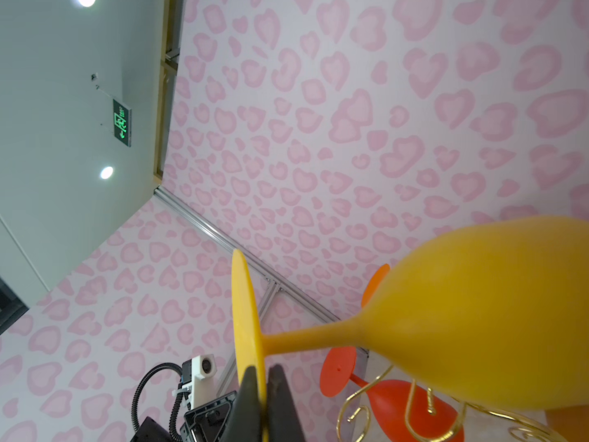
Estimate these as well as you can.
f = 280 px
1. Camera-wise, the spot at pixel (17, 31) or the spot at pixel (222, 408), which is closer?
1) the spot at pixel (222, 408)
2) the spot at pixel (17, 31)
1
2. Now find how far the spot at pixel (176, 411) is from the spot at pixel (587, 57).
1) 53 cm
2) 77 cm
2
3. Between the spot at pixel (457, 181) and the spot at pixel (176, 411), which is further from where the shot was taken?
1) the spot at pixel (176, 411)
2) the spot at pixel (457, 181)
2
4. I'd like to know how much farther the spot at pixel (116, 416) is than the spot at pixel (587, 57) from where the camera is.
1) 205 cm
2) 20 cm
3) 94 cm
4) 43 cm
2
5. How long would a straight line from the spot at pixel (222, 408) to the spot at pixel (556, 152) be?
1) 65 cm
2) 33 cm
1
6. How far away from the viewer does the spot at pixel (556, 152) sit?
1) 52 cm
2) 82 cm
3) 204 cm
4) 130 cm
1
